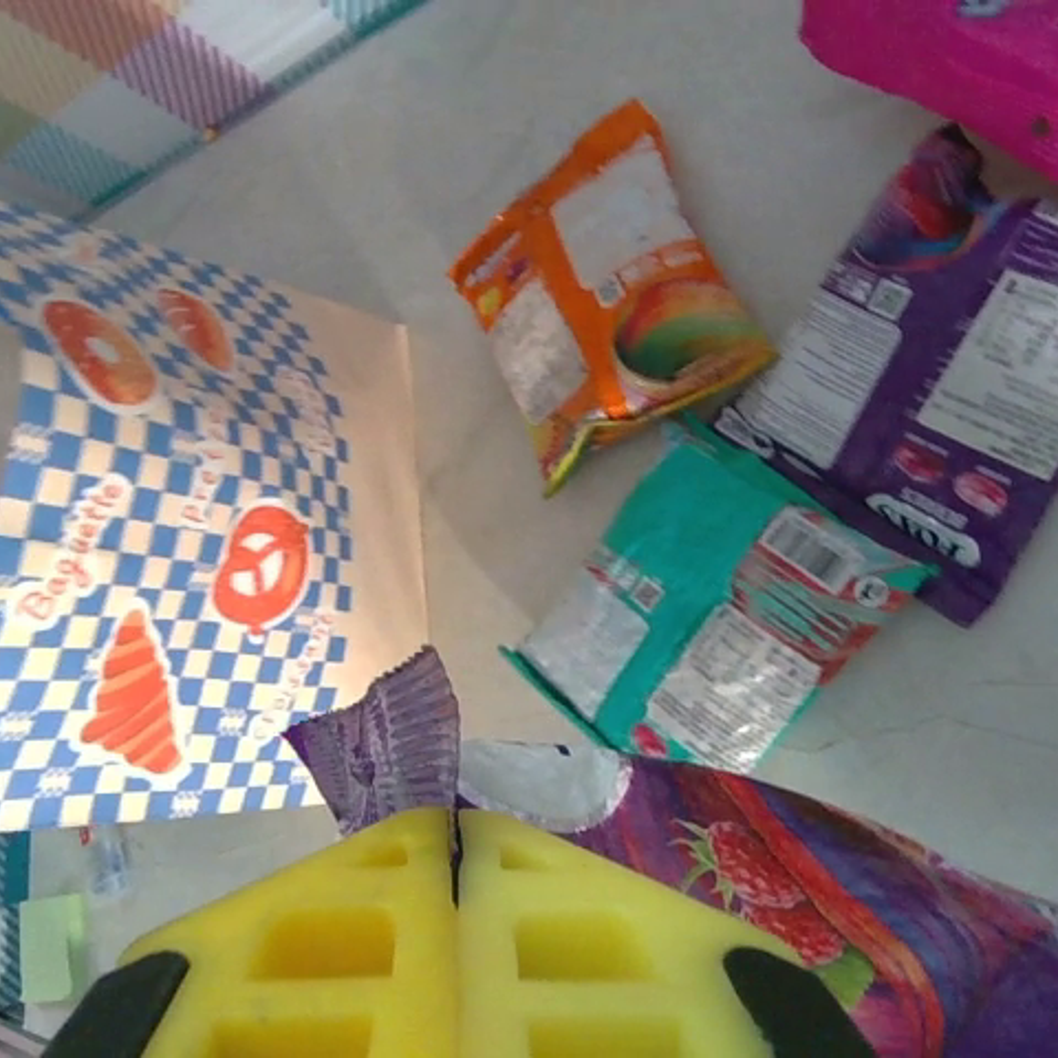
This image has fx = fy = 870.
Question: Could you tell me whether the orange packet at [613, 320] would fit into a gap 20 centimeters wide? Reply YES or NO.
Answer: YES

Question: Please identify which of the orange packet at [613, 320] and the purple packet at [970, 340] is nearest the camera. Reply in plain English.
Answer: The closer one is the purple packet.

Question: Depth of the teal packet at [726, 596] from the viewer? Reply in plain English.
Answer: Roughly 35.4 centimeters.

